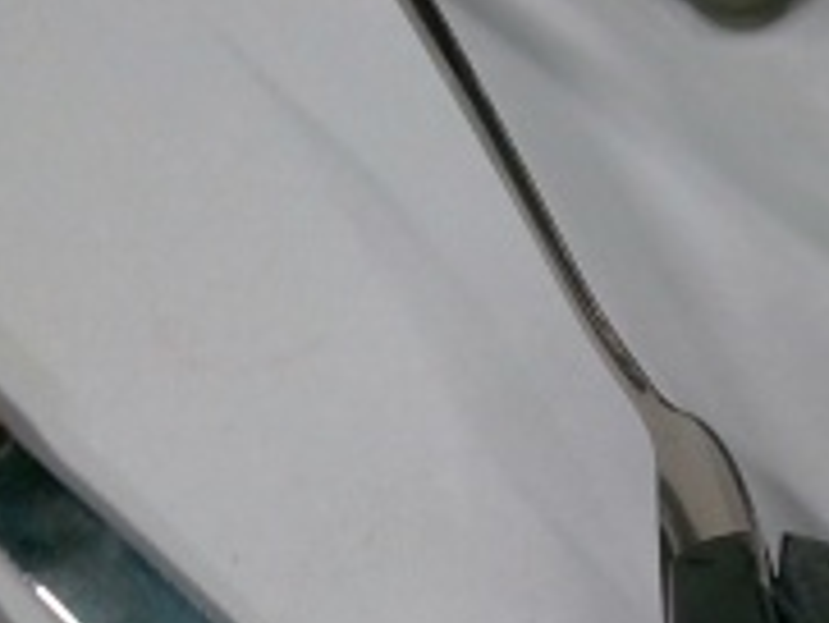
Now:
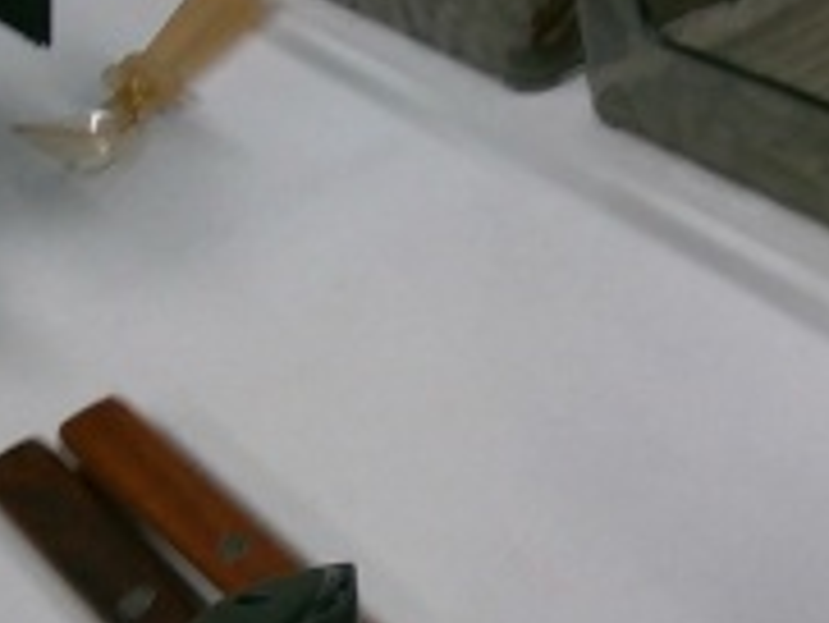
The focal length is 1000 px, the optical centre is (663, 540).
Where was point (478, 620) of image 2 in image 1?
[114, 398]
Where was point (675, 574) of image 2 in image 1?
[326, 345]
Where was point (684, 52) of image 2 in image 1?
out of view
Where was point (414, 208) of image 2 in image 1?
out of view
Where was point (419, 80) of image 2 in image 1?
out of view
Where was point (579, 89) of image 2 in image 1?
out of view
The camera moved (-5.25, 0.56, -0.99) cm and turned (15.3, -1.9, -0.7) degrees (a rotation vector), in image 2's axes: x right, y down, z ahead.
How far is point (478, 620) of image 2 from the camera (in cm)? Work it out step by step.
Match in image 1: (114, 398)
Lens distortion: small
Without the rotation = (114, 398) rotated by (-15.3, 1.9, 0.7) degrees = (158, 660)
Disparity in x = 158 - 478 = -320 px
Pixels from centre = 158 - 663 = -505 px
Depth = (focal length * move right - pixels from centre * move ahead) / disparity = (1000 * (-5.25) - (-505) * (-0.99)) / (-320) = (-5250 - 499.95) / (-320) = -5749.95 / (-320) = 18.0 cm
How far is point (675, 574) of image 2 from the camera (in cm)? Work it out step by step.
Match in image 1: (326, 345)
Lens distortion: small
Without the rotation = (326, 345) rotated by (-15.3, 1.9, 0.7) degrees = (369, 611)
Disparity in x = 369 - 675 = -306 px
Pixels from centre = 369 - 663 = -294 px
Depth = (focal length * move right - pixels from centre * move ahead) / disparity = (1000 * (-5.25) - (-294) * (-0.99)) / (-306) = (-5250 - 291.06) / (-306) = -5541.06 / (-306) = 18.1 cm
